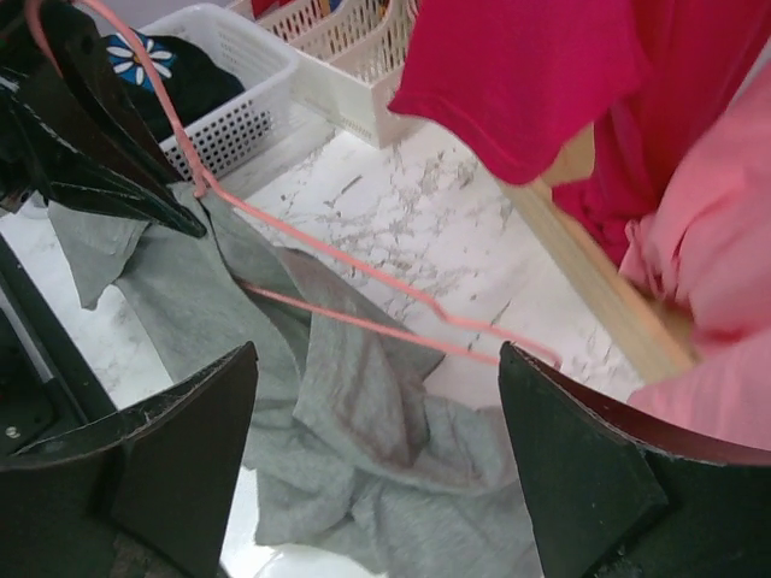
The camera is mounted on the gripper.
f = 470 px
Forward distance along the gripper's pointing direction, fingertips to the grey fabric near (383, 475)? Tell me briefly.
About 1.3 in along the axis.

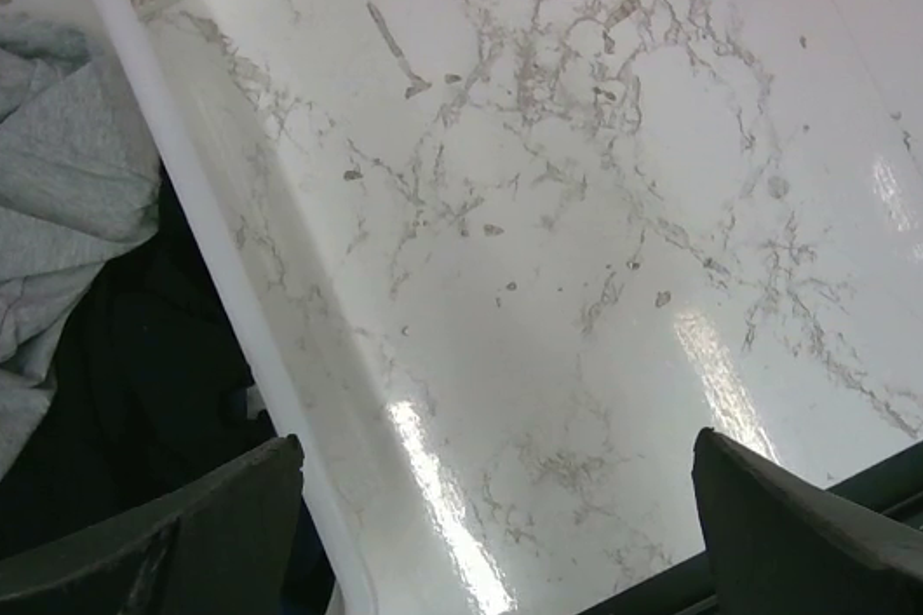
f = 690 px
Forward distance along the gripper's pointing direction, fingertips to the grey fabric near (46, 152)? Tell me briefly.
About 7.2 in along the axis.

